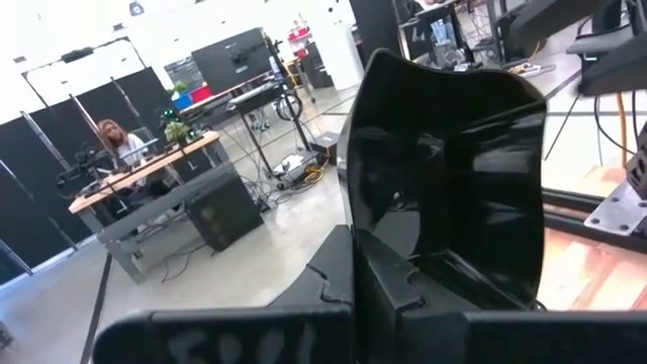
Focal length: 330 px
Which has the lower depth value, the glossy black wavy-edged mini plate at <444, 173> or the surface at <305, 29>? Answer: glossy black wavy-edged mini plate at <444, 173>
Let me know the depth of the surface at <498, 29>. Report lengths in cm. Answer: 373
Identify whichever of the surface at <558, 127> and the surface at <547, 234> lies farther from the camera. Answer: surface at <558, 127>
